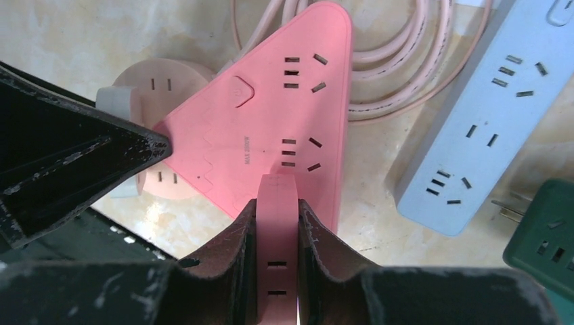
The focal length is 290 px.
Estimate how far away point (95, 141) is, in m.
0.135
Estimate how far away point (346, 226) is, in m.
0.226
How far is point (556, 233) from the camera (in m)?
0.149
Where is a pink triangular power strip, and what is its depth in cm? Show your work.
Position in the image: (260, 125)
Opposite edges: (183, 103), (347, 117)
Span in pixels = √((347 − 183)² + (117 − 103)²) = 165 px
True span ≈ 9.1 cm
Depth = focal length × true span / span in pixels = 290 × 9.1 / 165 = 16.0 cm
